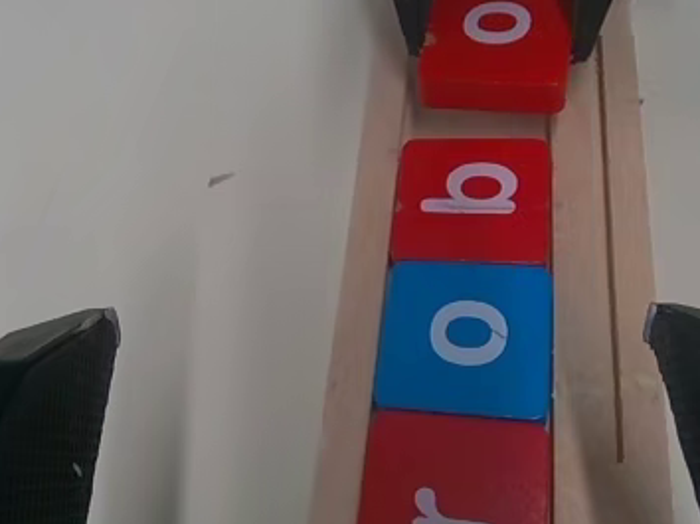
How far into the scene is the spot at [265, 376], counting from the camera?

14.7 centimetres.

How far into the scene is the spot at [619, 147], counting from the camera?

15.5 centimetres.

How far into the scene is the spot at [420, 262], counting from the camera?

14.1 centimetres.

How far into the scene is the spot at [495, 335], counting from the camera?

13.1 centimetres.

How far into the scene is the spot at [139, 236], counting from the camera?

17.1 centimetres.

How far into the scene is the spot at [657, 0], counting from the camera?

18.0 centimetres.

